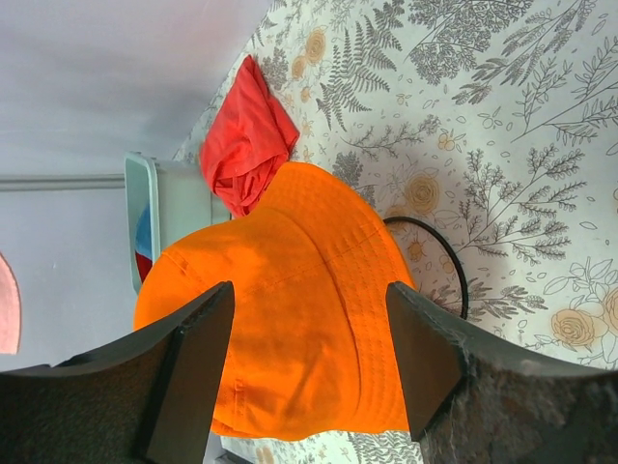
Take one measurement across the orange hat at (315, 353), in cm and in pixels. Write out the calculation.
Physical span ≈ 18.2 cm
Edges: (223, 224), (371, 432)
Span in pixels = √((371 − 223)² + (432 − 224)²) = 255 px
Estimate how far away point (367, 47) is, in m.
0.389
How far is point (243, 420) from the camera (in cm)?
23.2
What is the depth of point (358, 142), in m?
0.414
